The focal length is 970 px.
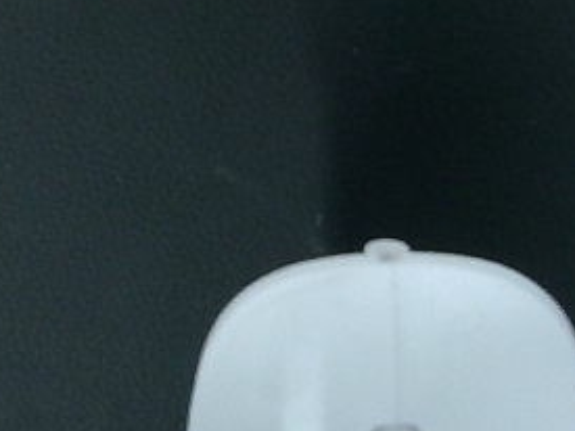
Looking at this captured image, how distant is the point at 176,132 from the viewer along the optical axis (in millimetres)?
187

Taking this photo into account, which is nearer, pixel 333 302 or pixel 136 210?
pixel 333 302

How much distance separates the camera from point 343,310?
0.445ft

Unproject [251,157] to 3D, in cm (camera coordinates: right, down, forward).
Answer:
(-0.7, -1.1, 18.8)

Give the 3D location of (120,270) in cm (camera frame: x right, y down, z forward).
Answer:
(-3.3, 1.1, 19.5)

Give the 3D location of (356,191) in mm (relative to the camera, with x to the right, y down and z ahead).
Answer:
(14, -5, 190)

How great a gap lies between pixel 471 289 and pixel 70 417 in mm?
102

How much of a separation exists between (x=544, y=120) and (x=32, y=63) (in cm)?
9.9

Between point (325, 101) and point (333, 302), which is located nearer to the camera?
point (333, 302)

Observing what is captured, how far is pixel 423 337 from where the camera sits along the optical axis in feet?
0.44

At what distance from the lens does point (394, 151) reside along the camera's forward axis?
188mm

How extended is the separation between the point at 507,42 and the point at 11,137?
3.80 inches

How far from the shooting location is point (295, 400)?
137mm

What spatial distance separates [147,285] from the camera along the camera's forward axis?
0.641 ft

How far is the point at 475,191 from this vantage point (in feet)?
0.62

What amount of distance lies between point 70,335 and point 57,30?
61mm

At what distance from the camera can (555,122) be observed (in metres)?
0.19

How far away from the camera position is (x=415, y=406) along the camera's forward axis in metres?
0.14

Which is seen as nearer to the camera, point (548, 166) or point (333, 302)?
point (333, 302)

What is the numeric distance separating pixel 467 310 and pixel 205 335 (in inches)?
3.00
